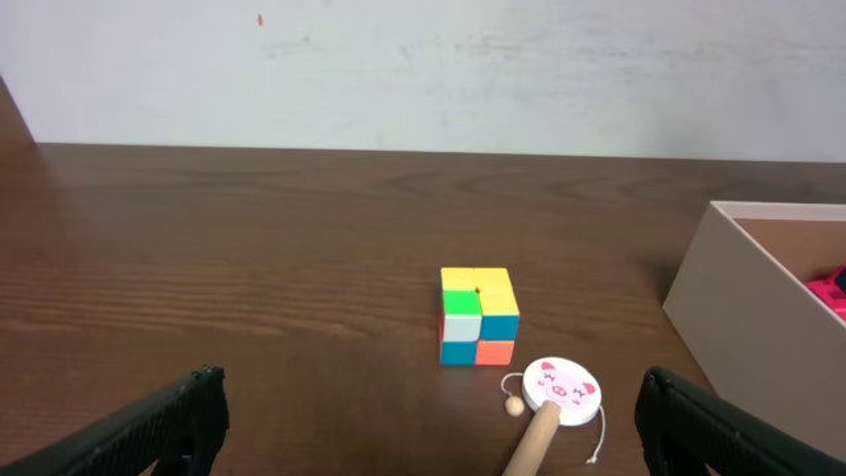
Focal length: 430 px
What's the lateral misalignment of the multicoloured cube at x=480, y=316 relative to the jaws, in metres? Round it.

Right by 0.03 m.

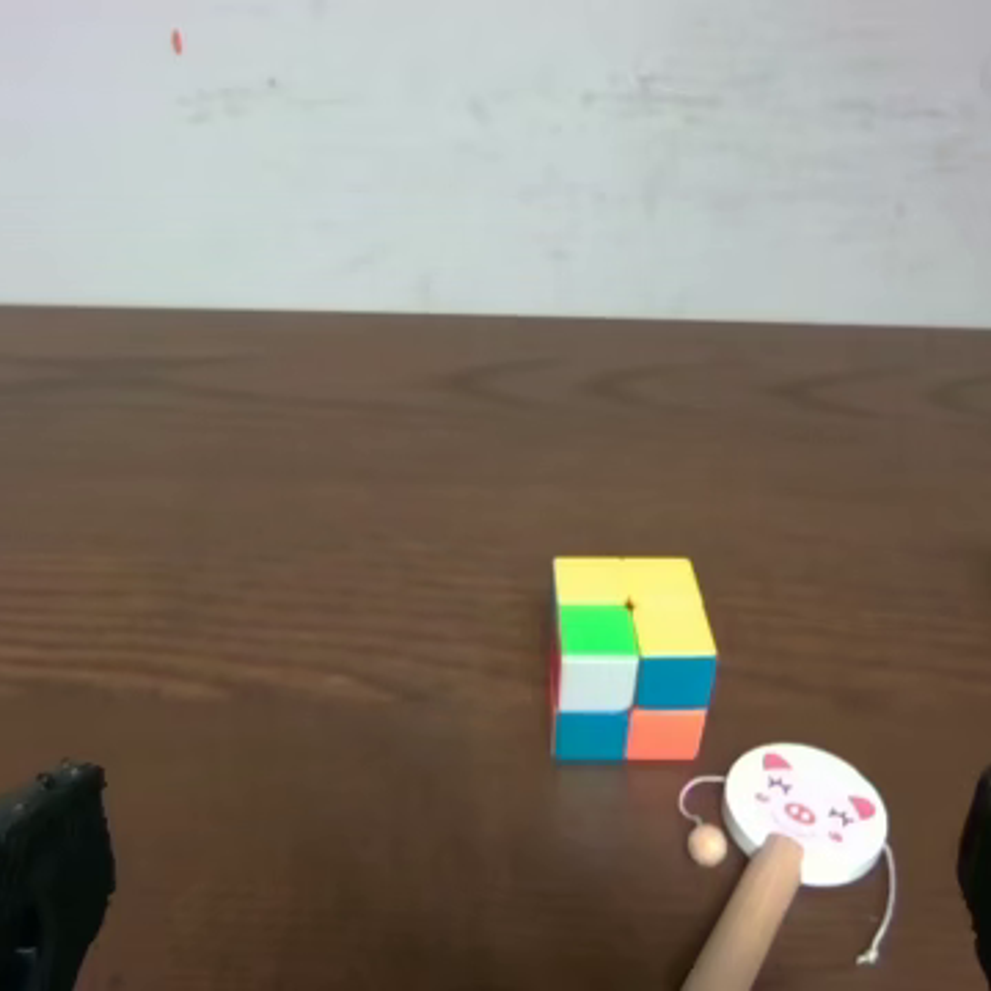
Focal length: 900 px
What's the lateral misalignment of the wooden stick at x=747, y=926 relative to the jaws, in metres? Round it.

Right by 0.06 m.

